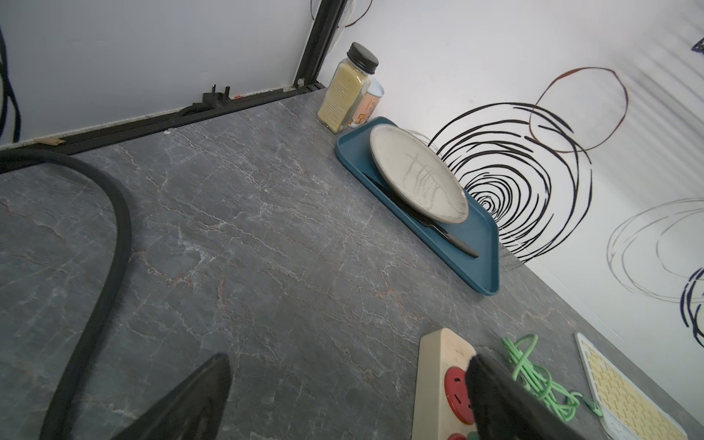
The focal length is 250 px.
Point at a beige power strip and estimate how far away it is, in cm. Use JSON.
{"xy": [446, 350], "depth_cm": 21.3}
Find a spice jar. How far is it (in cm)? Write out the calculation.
Pixel: (350, 81)
Opposite edges: (332, 80), (362, 96)
Size in pixels = √((362 - 332)² + (96 - 80)²) = 34 px
True size ≈ 4.7 cm
Distance from the camera = focal length × true size / size in pixels = 250 × 4.7 / 34 = 34.6 cm
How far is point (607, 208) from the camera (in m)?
0.427
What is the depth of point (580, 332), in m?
0.439
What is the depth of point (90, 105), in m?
0.230
